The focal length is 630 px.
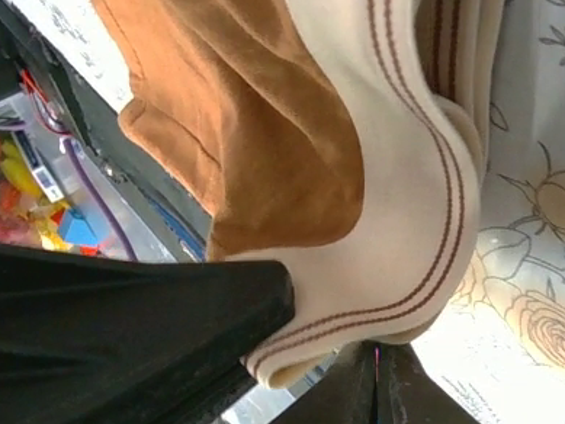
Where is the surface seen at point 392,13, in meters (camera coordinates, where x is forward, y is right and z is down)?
(0.092, 0.016, -0.029)

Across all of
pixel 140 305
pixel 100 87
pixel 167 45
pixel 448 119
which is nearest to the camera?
pixel 448 119

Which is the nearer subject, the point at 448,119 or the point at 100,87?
the point at 448,119

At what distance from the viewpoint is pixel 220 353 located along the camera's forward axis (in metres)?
0.114

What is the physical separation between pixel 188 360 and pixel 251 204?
6.4 cm

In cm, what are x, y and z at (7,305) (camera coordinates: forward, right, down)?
(13.2, -5.3, 1.9)

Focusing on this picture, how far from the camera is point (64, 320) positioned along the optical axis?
126mm

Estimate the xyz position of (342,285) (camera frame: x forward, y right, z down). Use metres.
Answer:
(0.130, 0.013, 0.015)

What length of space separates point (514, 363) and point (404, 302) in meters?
0.046

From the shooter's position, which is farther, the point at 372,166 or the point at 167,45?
the point at 167,45

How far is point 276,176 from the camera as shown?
0.544 feet

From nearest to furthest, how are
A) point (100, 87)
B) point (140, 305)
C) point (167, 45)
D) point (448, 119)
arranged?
point (448, 119) → point (140, 305) → point (167, 45) → point (100, 87)

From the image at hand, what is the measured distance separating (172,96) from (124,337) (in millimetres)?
154

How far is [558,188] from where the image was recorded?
0.106 metres

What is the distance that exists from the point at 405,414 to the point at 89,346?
0.061m

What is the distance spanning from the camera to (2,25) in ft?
1.567

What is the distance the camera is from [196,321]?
119 mm

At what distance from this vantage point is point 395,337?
12.3 cm

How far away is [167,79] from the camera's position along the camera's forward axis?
250mm

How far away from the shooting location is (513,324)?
141 mm

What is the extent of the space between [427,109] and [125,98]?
25.8 cm

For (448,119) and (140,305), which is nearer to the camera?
(448,119)

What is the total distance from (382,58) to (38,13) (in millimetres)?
357
